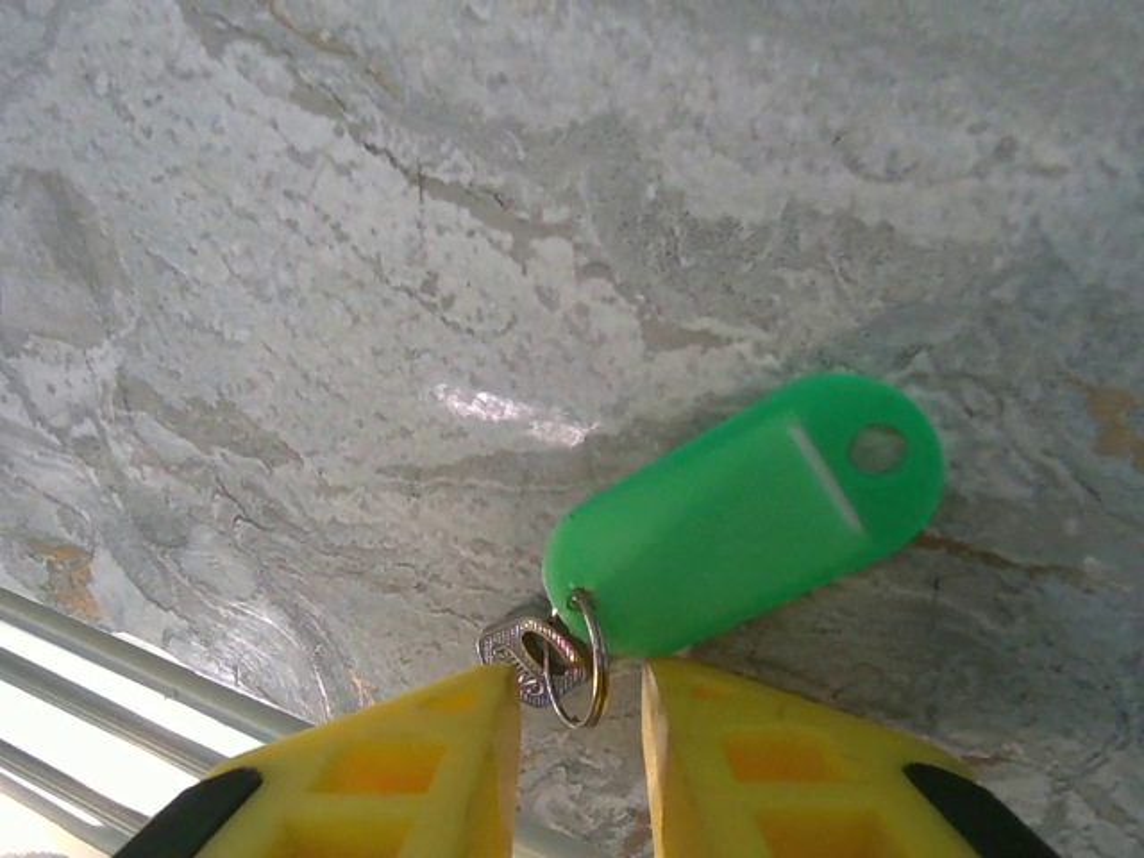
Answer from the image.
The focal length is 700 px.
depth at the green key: 3.1 inches.
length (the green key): 1.9 inches.
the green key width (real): 0.8 inches.
